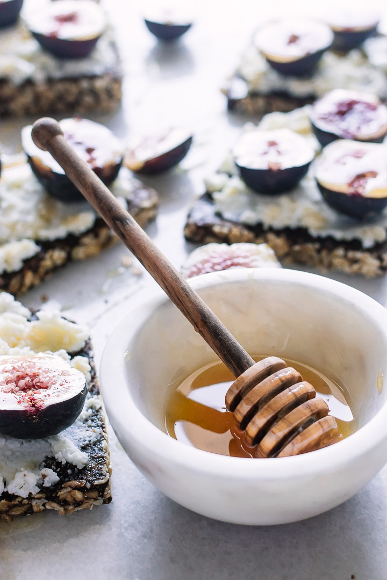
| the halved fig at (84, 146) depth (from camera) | 17.6 inches |
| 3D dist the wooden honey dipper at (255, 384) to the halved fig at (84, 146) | 7.5 inches |
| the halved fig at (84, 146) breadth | 1.7 inches |
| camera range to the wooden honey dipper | 11.8 inches |
